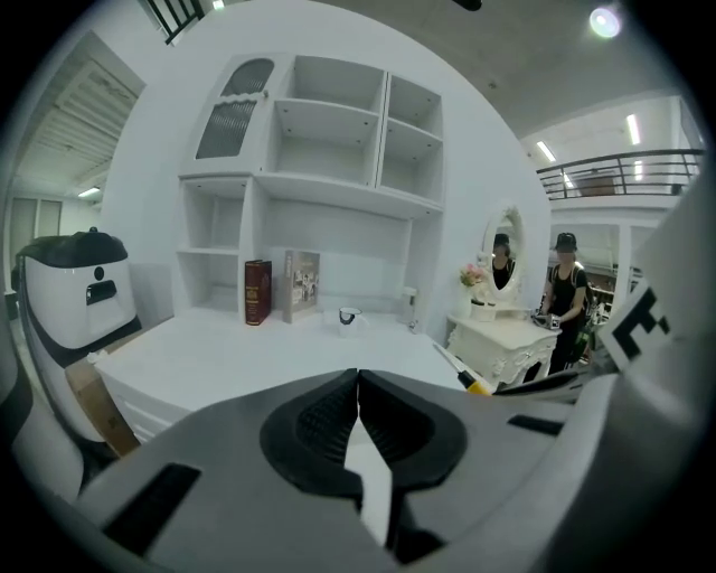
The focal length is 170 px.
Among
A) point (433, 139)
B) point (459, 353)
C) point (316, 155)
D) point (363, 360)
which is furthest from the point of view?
point (459, 353)

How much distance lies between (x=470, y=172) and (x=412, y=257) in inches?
29.35

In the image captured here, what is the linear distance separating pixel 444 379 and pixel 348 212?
0.758m

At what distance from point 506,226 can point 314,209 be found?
140.9cm

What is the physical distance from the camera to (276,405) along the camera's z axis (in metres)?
0.060

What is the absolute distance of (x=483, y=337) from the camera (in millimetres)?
745

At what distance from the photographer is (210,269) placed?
658 mm

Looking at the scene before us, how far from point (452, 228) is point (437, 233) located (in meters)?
0.381

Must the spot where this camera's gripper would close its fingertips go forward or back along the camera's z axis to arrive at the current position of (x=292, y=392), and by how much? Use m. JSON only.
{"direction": "back", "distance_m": 0.037}

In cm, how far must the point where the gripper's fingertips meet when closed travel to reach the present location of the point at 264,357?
39.7

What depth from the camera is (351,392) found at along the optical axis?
94mm

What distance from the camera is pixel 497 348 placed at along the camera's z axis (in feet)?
2.149

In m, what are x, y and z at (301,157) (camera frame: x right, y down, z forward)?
(-0.257, -0.602, 0.660)

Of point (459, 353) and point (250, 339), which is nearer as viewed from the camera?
point (250, 339)

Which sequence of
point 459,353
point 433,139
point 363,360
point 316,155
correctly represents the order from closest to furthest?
point 363,360, point 433,139, point 316,155, point 459,353

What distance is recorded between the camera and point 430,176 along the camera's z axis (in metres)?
0.652

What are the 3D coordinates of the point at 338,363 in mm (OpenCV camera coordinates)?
(-48, 207, 423)

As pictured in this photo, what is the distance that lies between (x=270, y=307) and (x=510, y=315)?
165.8 centimetres

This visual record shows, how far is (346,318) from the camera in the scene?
0.543 m

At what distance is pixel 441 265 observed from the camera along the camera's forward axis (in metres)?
0.925

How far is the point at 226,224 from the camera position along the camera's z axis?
0.642 m

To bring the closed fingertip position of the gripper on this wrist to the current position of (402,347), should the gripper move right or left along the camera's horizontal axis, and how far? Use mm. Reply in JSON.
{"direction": "right", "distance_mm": 148}

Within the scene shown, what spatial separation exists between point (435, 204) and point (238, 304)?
81.4 cm

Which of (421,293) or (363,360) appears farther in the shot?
(421,293)

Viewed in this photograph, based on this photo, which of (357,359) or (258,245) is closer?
(357,359)

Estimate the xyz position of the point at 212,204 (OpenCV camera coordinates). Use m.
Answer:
(-0.654, -0.369, 0.582)

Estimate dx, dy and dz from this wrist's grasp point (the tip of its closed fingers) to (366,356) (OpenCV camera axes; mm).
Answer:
(21, 155, 362)
